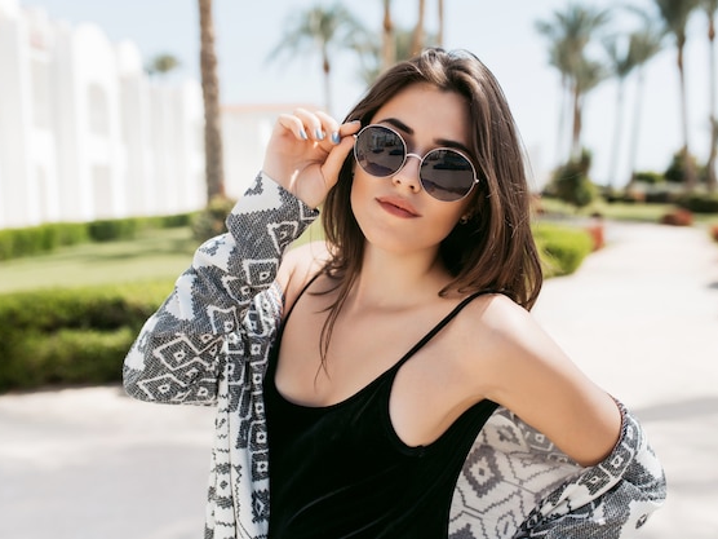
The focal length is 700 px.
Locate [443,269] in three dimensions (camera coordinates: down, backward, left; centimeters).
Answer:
(0, -160, -19)

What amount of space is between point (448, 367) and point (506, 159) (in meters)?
0.45

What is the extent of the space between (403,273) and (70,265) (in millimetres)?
13724

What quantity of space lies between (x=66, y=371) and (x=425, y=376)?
240 inches

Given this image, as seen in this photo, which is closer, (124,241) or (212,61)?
(212,61)

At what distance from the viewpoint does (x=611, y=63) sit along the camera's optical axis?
52.4 m

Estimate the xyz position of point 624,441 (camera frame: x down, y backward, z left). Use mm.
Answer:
(311, -1271, -481)

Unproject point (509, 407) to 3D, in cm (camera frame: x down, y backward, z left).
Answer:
(25, -127, -27)

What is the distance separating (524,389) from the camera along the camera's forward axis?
4.01 ft

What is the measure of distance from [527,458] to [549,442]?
0.32 ft

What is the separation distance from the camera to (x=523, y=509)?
1.45 m

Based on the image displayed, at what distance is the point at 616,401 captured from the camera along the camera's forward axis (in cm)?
130

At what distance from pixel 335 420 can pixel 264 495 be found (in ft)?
0.82

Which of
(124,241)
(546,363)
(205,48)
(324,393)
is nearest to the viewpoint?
(546,363)

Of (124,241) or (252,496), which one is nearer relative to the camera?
(252,496)

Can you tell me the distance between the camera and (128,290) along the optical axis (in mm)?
7061

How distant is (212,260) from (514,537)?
33.1 inches

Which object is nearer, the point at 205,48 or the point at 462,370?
the point at 462,370

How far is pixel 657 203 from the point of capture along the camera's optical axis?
39659 mm

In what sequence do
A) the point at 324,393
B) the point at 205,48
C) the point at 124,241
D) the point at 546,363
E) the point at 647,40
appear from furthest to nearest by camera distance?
the point at 647,40 > the point at 124,241 > the point at 205,48 > the point at 324,393 > the point at 546,363

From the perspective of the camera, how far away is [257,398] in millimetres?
1499

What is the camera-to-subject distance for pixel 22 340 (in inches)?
260

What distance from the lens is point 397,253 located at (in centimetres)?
154
